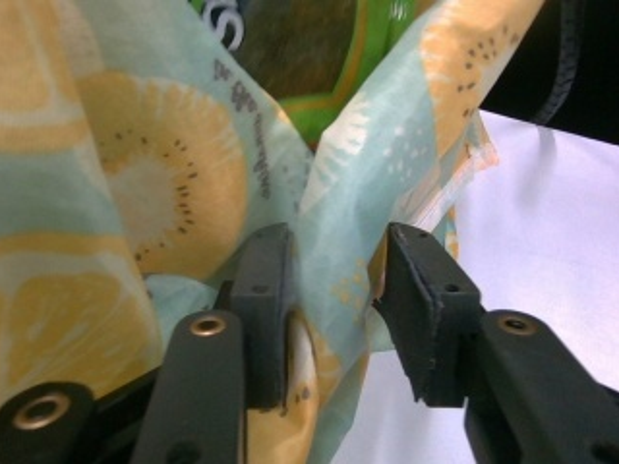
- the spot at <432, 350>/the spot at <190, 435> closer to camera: spot at <190, 435>
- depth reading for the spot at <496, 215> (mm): 252
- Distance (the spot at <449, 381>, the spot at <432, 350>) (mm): 7
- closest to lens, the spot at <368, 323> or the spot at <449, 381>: spot at <449, 381>
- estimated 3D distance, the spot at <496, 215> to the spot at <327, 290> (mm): 196
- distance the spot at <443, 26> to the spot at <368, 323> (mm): 72
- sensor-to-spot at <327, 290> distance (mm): 90
